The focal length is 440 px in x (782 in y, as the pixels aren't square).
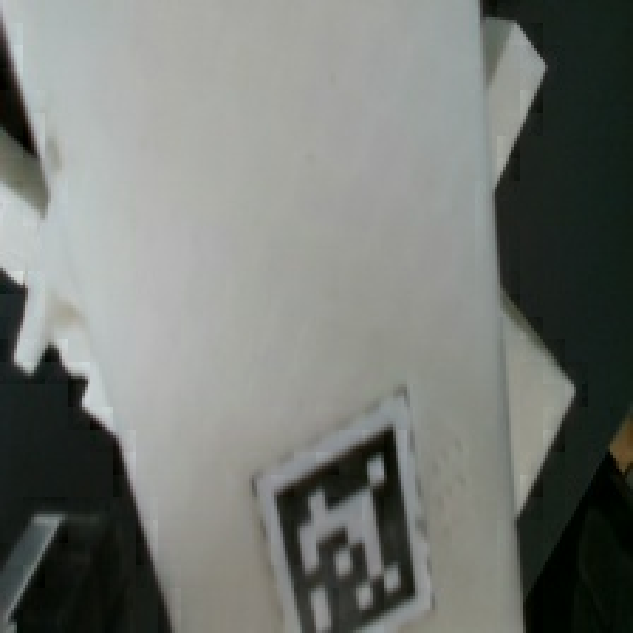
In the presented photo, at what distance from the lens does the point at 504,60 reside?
19.7 cm

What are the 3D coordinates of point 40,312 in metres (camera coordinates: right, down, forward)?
(-0.058, 0.000, 0.093)

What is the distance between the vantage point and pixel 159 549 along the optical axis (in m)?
0.07

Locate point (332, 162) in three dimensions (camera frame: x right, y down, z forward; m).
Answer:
(0.001, -0.011, 0.061)

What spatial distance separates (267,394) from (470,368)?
3.2cm

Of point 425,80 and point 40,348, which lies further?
point 40,348

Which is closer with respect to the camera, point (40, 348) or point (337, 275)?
point (337, 275)

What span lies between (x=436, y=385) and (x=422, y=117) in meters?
0.02

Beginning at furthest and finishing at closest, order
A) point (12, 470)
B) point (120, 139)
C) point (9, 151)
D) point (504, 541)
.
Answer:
point (12, 470)
point (9, 151)
point (504, 541)
point (120, 139)

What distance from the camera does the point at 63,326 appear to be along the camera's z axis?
9.5 cm

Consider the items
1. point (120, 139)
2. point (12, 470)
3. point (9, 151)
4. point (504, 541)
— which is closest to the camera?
point (120, 139)

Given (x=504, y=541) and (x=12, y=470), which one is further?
(x=12, y=470)

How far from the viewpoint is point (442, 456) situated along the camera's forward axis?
73 millimetres

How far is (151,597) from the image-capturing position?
27.0 cm

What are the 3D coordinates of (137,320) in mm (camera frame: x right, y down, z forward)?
(-25, 1, 61)

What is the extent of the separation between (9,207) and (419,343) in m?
0.19

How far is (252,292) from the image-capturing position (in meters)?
0.06

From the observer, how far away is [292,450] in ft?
0.23

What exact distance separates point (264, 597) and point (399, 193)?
0.139 ft

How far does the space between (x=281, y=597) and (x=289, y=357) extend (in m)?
0.02

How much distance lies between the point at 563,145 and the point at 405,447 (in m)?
0.21

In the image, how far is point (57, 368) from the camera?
0.23m

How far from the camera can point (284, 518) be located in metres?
0.07
